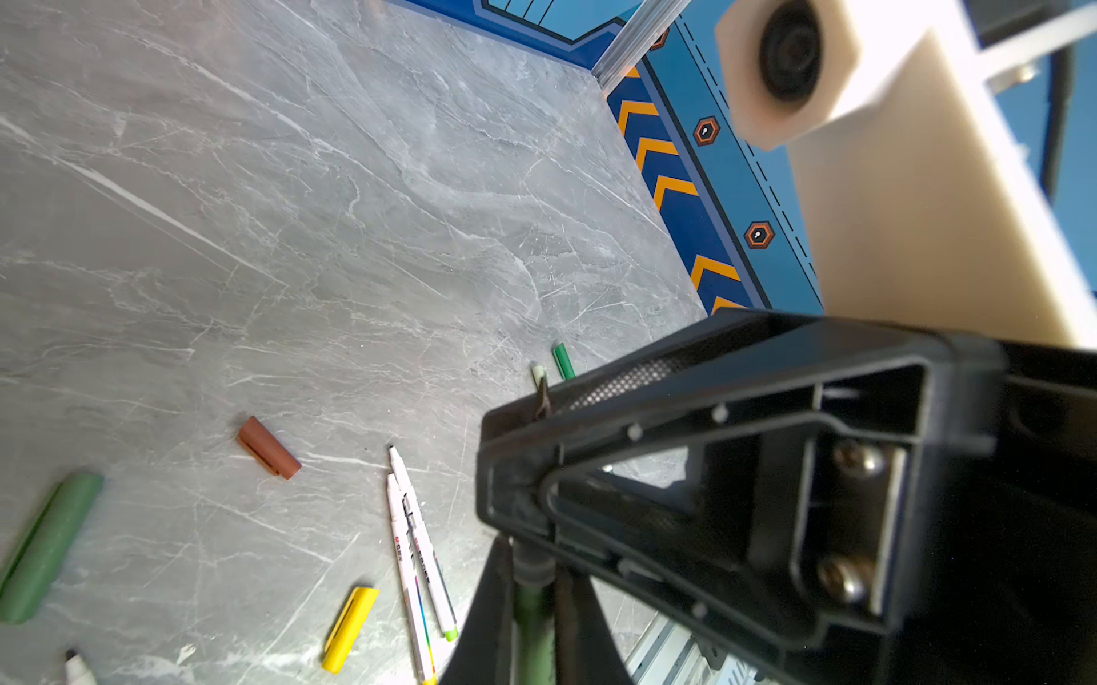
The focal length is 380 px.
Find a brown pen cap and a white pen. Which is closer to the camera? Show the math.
Brown pen cap: at (253, 436), depth ≈ 23.4 cm
White pen: at (440, 595), depth ≈ 26.7 cm
Comparison: 23.4 < 26.7
Answer: brown pen cap
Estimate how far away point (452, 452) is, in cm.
31.5
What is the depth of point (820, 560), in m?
0.073
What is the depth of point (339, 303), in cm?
30.1
